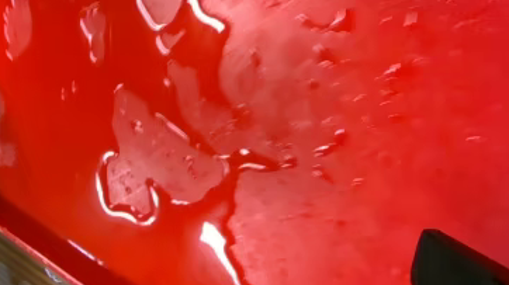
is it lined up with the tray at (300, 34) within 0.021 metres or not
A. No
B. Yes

A

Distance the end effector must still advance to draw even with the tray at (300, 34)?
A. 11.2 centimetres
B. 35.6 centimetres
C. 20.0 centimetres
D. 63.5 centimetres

A

